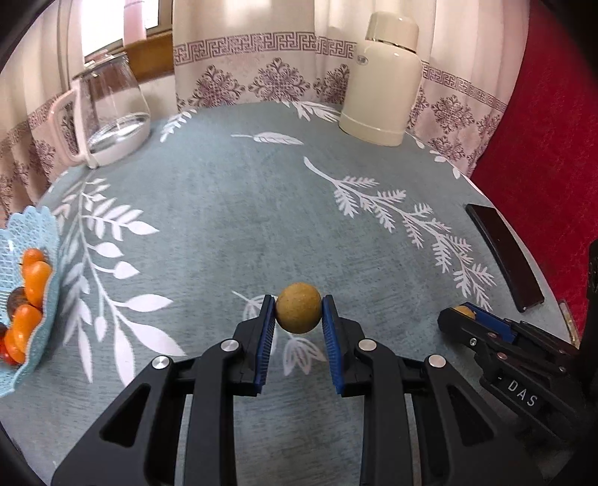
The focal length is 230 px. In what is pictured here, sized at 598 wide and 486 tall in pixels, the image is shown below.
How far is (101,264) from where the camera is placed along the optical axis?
0.159 m

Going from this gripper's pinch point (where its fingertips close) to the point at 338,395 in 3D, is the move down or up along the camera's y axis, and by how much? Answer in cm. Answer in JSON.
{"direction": "down", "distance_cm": 5.7}

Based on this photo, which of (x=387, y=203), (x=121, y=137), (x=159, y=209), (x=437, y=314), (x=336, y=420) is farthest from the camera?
(x=121, y=137)

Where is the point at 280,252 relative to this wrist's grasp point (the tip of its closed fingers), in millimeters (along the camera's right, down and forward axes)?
(-13, -29, 56)

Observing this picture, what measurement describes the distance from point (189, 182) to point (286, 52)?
41.6 cm

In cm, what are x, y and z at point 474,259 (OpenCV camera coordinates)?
(19.4, 1.6, 19.6)

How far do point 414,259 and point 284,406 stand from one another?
0.532ft

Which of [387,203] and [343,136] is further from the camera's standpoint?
[343,136]

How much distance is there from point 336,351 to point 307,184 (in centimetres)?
19.8

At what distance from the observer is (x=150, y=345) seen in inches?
4.89

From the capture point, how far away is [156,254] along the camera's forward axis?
0.174 m

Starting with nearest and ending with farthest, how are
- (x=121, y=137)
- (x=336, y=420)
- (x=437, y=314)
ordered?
1. (x=336, y=420)
2. (x=437, y=314)
3. (x=121, y=137)

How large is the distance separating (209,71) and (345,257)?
0.512 m

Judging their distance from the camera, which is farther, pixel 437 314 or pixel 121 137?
pixel 121 137

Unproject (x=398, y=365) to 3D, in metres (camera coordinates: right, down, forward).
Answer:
(0.035, 0.042, 0.066)

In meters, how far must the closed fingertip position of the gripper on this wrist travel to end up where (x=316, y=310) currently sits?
0.018

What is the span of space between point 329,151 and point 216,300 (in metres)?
0.249

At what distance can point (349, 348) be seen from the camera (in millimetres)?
81

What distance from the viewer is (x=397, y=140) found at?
35.2 centimetres

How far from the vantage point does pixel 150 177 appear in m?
0.244

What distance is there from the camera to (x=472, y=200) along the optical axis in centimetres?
27.0

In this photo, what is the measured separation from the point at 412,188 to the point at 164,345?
1.014ft

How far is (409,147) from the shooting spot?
1.178 ft

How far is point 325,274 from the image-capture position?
0.175 m

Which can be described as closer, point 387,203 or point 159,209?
point 159,209

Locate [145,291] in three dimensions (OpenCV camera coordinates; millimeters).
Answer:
(-119, 37, 150)

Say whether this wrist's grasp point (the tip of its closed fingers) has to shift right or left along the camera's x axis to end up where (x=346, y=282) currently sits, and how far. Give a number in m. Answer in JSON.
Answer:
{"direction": "right", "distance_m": 0.038}
